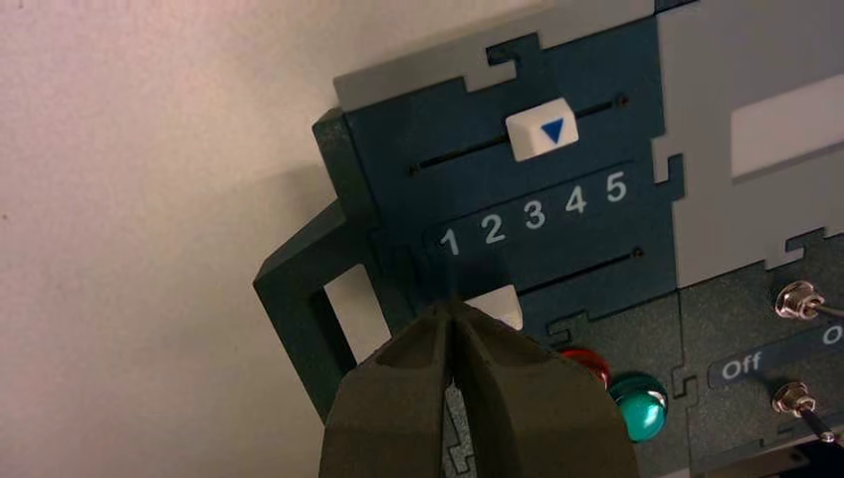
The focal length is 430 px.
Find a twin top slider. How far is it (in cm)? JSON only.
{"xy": [540, 130], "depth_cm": 12.1}
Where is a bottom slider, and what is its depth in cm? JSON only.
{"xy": [501, 302], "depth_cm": 14.6}
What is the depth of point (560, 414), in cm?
7.2
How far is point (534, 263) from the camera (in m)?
0.152
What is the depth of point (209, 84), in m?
0.197
